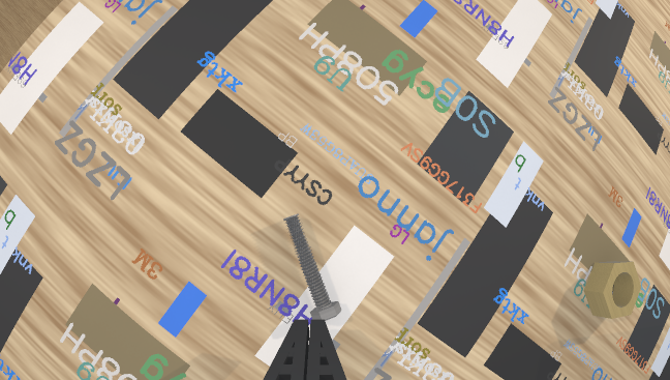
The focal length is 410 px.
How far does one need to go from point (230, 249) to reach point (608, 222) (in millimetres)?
174

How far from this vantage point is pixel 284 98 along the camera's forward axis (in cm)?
15.0

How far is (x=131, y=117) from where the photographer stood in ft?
0.457

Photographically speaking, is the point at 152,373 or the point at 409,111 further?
the point at 409,111

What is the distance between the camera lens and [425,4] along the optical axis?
16.6cm

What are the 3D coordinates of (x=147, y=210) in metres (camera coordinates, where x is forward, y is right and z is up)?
(0.137, -0.068, -0.007)

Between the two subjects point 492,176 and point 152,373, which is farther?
point 492,176

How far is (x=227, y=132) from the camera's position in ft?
0.476

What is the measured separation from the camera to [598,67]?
18.1cm

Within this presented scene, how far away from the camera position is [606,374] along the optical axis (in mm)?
161

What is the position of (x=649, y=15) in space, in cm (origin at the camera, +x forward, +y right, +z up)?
(19.9, 20.9, 11.8)

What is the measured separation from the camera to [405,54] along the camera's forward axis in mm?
161

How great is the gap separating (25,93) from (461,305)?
7.81 inches

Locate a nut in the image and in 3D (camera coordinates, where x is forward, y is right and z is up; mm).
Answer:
(620, 292), at (161, 139, -50)

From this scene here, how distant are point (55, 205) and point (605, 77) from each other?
26.5 centimetres

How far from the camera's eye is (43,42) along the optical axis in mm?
136

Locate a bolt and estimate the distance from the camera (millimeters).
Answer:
(311, 273), 137 millimeters

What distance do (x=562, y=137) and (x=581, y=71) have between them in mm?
42
